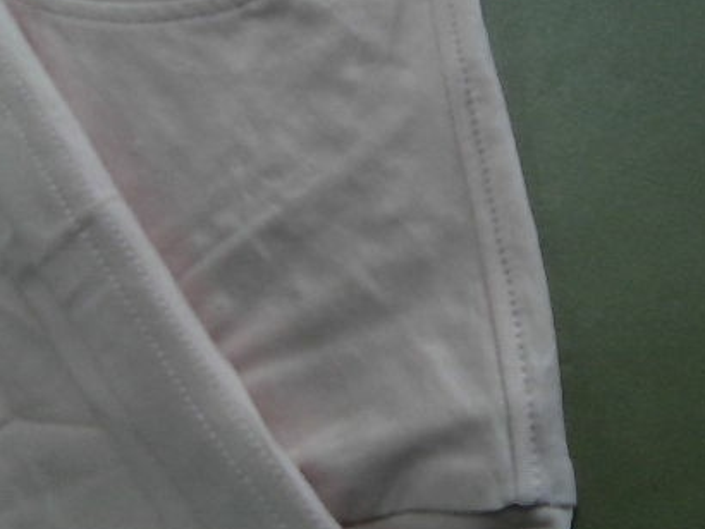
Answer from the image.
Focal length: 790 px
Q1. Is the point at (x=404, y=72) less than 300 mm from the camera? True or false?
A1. true

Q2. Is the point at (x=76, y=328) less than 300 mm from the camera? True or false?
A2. true

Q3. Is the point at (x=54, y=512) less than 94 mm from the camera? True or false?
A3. false

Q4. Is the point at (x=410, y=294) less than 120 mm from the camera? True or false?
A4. false

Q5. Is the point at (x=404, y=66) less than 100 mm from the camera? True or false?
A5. false

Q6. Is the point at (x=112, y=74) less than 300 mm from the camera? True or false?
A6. true

